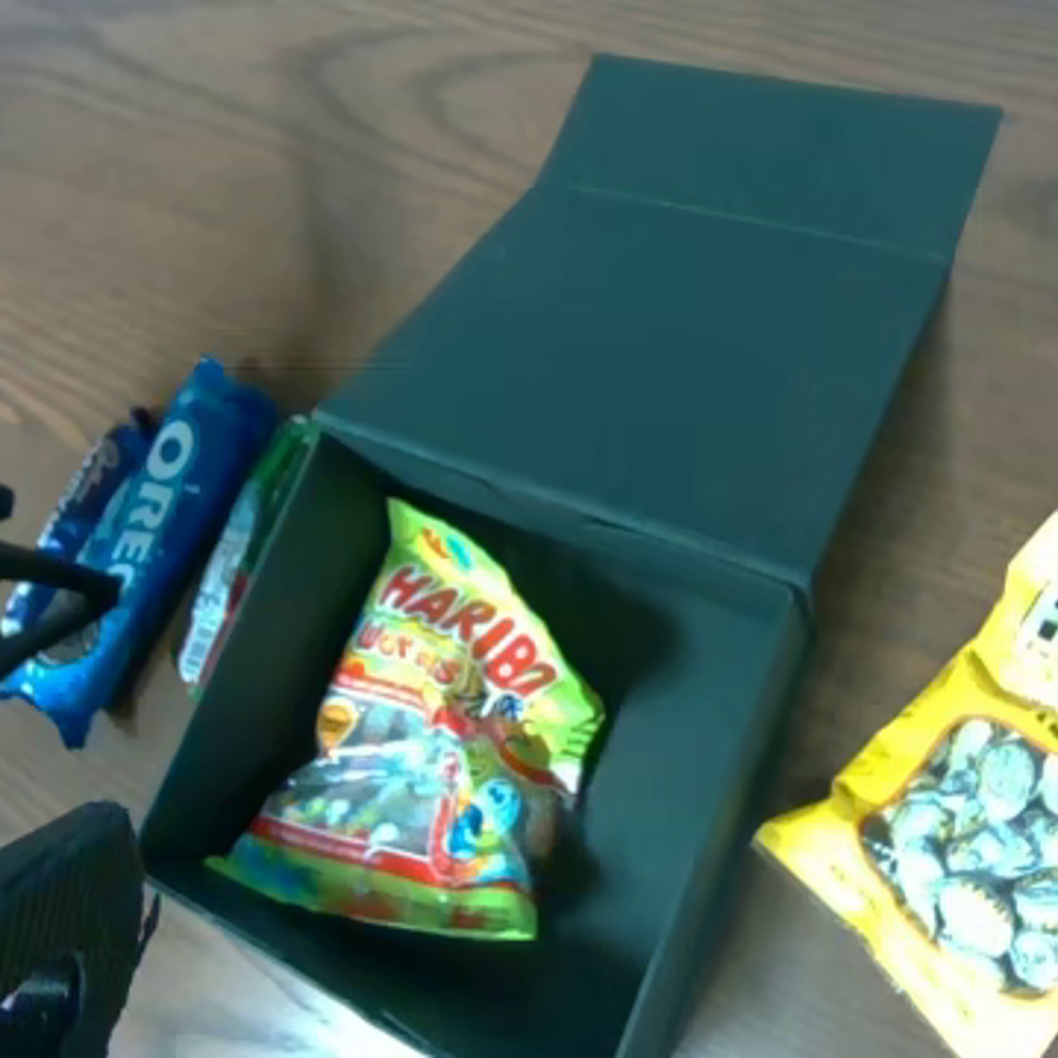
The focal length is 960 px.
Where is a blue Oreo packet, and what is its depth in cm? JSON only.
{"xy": [166, 512], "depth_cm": 43.9}
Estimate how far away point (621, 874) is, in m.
0.37
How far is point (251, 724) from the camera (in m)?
0.39
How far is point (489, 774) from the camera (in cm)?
36.0
